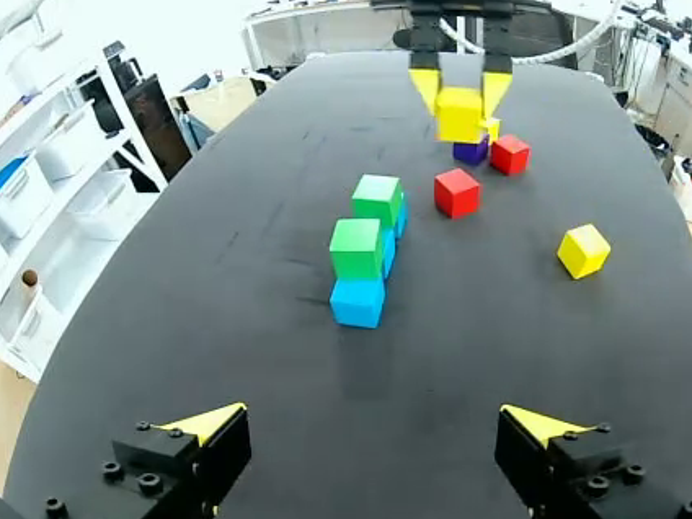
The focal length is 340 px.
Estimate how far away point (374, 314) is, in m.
0.236
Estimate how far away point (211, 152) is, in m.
0.455
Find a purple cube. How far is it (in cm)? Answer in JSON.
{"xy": [470, 154], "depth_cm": 34.6}
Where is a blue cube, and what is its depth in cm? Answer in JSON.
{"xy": [358, 301], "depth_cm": 22.8}
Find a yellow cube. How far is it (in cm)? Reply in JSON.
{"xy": [581, 252], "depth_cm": 23.3}
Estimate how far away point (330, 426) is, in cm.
20.8
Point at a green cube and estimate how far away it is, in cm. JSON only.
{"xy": [358, 245], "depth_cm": 21.9}
